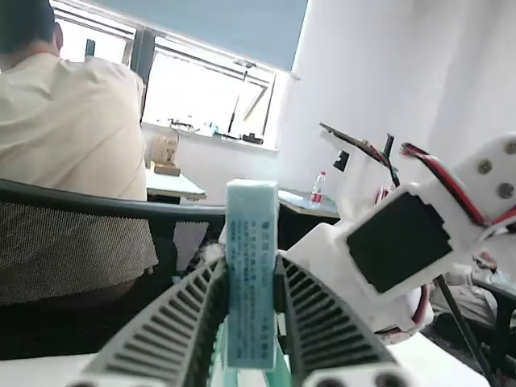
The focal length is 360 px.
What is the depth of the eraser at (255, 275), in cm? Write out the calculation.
Actual span ≈ 1.6 cm
Edge pixels: (228, 275), (272, 276)
Span in pixels = sqrt((272 - 228)^2 + (276 - 275)^2) = 44 px
Distance from the camera = focal length * actual span / span in pixels = 360 * 1.6 / 44 = 13.1 cm
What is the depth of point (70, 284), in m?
0.606
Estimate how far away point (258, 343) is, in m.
0.128
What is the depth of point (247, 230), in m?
0.127
